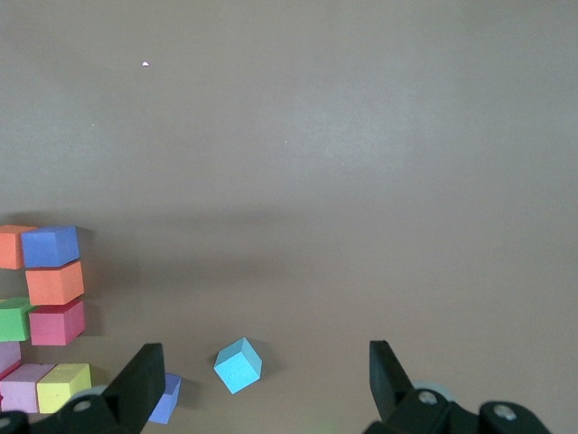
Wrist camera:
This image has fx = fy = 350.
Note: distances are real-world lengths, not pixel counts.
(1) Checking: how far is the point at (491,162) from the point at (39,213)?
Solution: Best guess: 82.2cm.
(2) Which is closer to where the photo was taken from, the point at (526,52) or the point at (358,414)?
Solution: That's the point at (526,52).
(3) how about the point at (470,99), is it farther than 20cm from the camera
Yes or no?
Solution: Yes.
